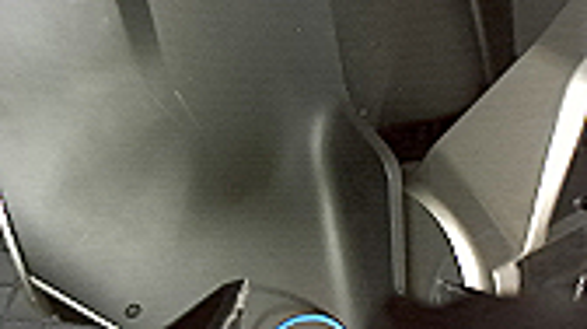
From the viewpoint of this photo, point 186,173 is 21.0 cm away.
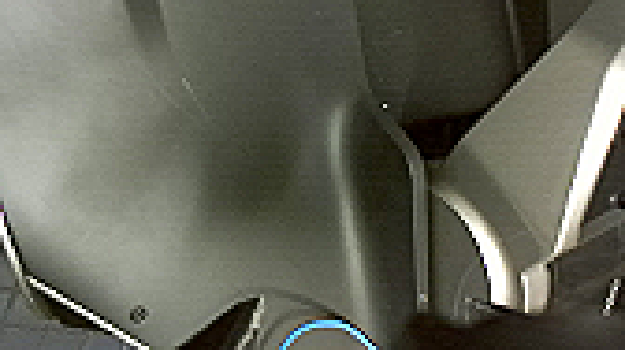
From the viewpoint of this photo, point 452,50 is 30.1 cm away.
